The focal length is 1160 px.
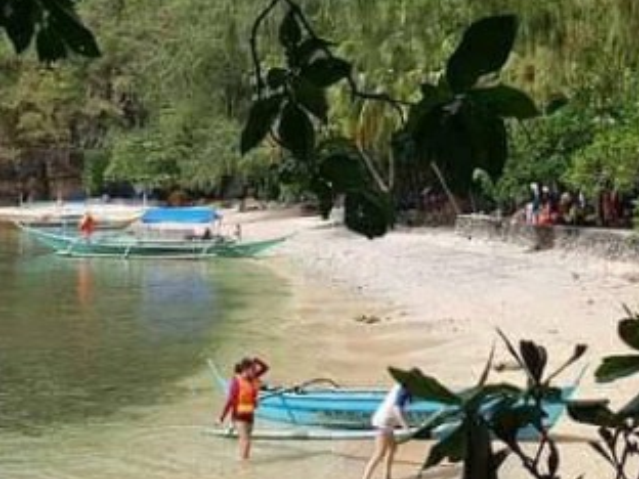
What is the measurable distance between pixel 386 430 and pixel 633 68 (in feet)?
12.5

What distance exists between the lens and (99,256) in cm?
3528

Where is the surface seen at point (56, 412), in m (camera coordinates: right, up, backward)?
(-3.12, -2.05, -13.80)

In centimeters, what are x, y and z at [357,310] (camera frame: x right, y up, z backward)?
(72, -134, -2200)

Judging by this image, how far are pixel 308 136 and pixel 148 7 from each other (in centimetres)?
5404

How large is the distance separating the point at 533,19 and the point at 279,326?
42.6ft

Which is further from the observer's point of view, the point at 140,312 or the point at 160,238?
the point at 160,238

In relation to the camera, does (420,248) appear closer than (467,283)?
No

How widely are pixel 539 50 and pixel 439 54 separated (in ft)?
2.73

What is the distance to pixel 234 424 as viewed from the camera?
11.7 meters

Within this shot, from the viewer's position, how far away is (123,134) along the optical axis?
181ft

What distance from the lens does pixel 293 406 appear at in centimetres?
1186

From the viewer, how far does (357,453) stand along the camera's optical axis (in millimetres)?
10958

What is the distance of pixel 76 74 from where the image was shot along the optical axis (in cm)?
5596

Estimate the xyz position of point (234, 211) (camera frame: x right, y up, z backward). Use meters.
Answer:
(-3.58, 1.17, -48.81)

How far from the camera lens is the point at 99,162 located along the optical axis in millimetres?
57580

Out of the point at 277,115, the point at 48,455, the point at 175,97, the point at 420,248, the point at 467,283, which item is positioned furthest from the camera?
the point at 175,97

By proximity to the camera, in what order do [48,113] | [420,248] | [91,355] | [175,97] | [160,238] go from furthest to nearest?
[48,113], [175,97], [160,238], [420,248], [91,355]

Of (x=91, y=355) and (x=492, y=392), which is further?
(x=91, y=355)

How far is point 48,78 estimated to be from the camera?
55359mm

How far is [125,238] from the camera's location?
1524 inches

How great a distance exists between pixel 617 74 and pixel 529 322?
762 cm

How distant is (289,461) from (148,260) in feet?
78.4
